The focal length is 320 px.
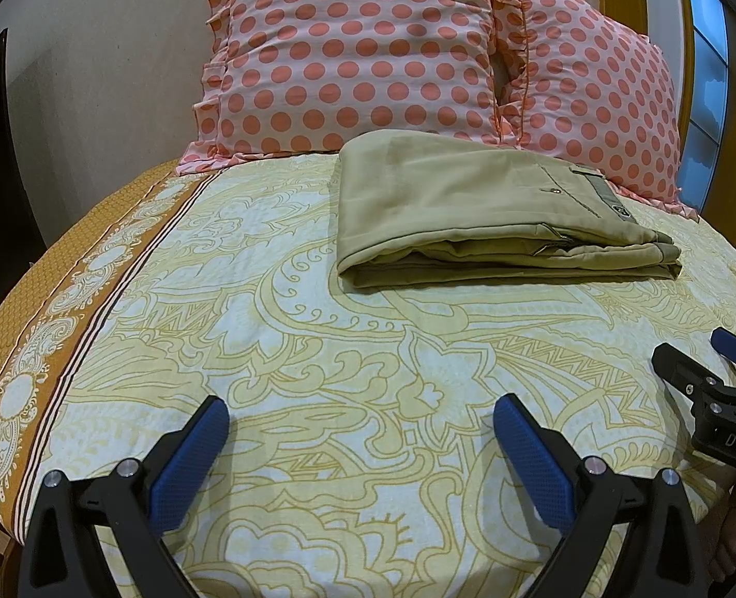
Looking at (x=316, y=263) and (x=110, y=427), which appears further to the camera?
(x=316, y=263)

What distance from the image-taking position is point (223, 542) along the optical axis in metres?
0.076

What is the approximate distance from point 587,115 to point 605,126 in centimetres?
3.6

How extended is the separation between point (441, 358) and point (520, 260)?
0.087m

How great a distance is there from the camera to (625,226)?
0.188m

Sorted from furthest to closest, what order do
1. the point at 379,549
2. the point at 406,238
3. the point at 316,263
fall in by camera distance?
1. the point at 316,263
2. the point at 406,238
3. the point at 379,549

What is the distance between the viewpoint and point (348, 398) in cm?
12.4

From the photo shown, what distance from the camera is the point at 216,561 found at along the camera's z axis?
7.0 centimetres

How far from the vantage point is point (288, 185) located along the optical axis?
11.86 inches

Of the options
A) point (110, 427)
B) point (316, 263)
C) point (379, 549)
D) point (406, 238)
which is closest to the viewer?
point (379, 549)

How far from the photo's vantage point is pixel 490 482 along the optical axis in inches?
3.74

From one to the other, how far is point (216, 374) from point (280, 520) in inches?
2.84

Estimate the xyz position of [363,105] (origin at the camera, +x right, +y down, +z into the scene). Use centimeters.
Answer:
(-0.4, -25.5, 36.4)

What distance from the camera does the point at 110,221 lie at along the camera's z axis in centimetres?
28.3

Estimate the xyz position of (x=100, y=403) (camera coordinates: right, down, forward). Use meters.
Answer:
(-0.134, 0.050, 0.110)

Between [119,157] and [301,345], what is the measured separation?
0.691 meters

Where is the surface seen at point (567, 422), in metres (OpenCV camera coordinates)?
(0.087, 0.052, 0.110)

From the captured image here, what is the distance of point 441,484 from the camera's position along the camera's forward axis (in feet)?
0.316

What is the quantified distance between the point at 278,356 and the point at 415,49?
43.4 centimetres

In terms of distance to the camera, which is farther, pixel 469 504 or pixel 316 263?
pixel 316 263

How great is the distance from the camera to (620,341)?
144 millimetres

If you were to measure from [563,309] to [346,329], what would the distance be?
12.9 cm

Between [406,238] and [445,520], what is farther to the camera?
[406,238]
